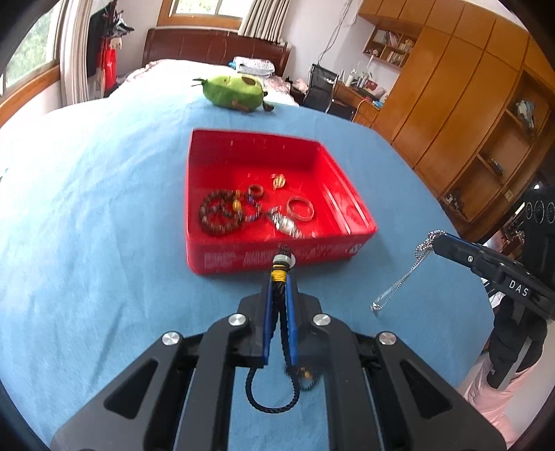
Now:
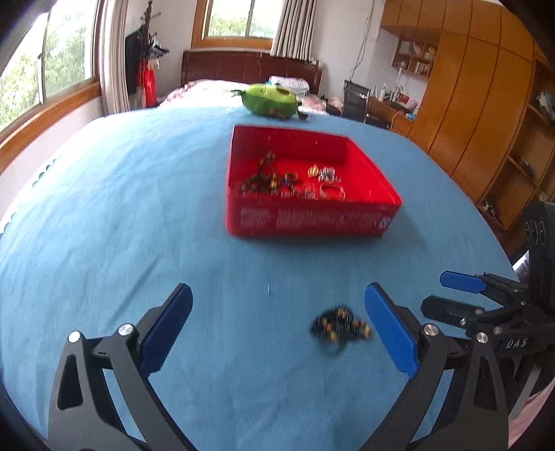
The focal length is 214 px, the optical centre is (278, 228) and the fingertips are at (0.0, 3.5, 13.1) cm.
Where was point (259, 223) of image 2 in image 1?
[224, 263]
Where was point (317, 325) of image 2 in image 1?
[291, 367]
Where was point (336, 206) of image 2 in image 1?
[308, 242]
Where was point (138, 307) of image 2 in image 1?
[115, 363]
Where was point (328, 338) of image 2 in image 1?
[302, 375]
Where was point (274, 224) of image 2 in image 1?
[240, 263]
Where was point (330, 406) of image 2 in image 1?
[309, 432]
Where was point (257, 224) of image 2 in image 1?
[222, 264]
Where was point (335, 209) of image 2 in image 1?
[306, 244]
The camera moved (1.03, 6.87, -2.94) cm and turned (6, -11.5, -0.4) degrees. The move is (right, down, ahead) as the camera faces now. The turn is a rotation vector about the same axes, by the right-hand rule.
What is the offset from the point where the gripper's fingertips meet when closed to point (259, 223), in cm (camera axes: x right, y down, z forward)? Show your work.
In image 1: (224, 263)
Lens distortion: small
Without the rotation = (224, 263) rotated by (-6, 11.5, 0.4) degrees = (267, 285)
Shift in y = 285 − 223 = 62 px
Pixels from centre = 285 − 228 = 57 px
Depth = (focal length × move down − pixels from centre × move ahead) ÷ shift = (214 × 6.87 − 57 × (-2.94)) ÷ 62 = (1470.18 − (-167.58)) ÷ 62 = 1637.76 ÷ 62 = 26.4 cm
Right of the camera = (x − centre x) × depth ÷ focal length = (259 − 278) × 26.4 ÷ 214 = -2.3 cm
Down from the camera = (y − centre y) × depth ÷ focal length = (223 − 228) × 26.4 ÷ 214 = -0.6 cm
From the fingertips = (right, down, depth) − fingertips = (-2.3, -0.6, 26.4) − (0.0, 3.5, 13.1) = (-2.3, -4.1, 13.3) cm
Would the fingertips close on that exact spot? no
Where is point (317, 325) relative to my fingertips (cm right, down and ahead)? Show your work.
In image 1: (291, 367)
Lens distortion: too large to triangulate
Depth by eye ≈ 20.4 cm
Right of the camera ≈ 4.1 cm
Down from the camera ≈ 10.1 cm
From the fingertips = (right, down, depth) − fingertips = (4.1, 10.1, 20.4) − (0.0, 3.5, 13.1) = (4.1, 6.6, 7.3) cm
Would the fingertips close on that exact spot? no
